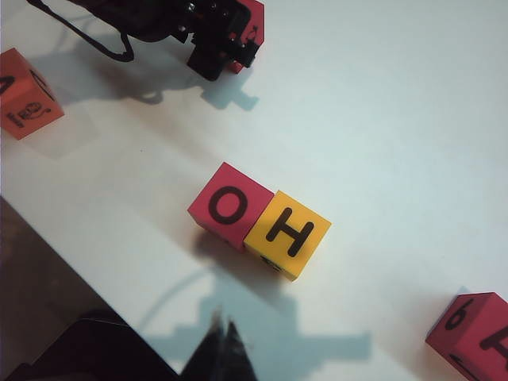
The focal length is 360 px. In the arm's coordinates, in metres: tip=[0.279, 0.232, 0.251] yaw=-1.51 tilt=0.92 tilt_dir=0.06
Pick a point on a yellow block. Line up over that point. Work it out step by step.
Yellow block: pixel (288, 232)
Where the gripper would land: (249, 328)
Offset right in the picture: about 0.030 m
Offset up in the picture: about 0.068 m
Picture right, in the arm's axes = (cos(yaw), sin(yaw)) = (cos(-1.51), sin(-1.51)) = (0.061, -0.998)
Picture up, in the arm's axes = (-sin(yaw), cos(yaw)) = (0.998, 0.061)
Move = offset right * picture right + offset up * picture up = 0.030 * (0.061, -0.998) + 0.068 * (0.998, 0.061) = (0.070, -0.026) m
New position = tip + move = (0.279, 0.232) + (0.070, -0.026) = (0.349, 0.206) m
Distance to move = sqrt(0.070^2 + (-0.026)^2) = 0.075 m
Already lined up (within 0.02 m)? 0.075 >= 0.02, so no
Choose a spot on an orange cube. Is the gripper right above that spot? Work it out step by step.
Orange cube: pixel (28, 105)
Where the gripper would land: (249, 328)
Offset right in the picture: about -0.206 m
Offset up in the picture: about 0.187 m
Picture right, in the arm's axes = (cos(yaw), sin(yaw)) = (cos(-1.51), sin(-1.51)) = (0.061, -0.998)
Picture up, in the arm's axes = (-sin(yaw), cos(yaw)) = (0.998, 0.061)
Move = offset right * picture right + offset up * picture up = -0.206 * (0.061, -0.998) + 0.187 * (0.998, 0.061) = (0.174, 0.217) m
New position = tip + move = (0.279, 0.232) + (0.174, 0.217) = (0.453, 0.449) m
Distance to move = sqrt(0.174^2 + 0.217^2) = 0.278 m
Lined up (within 0.02 m)? 0.278 >= 0.02, so no
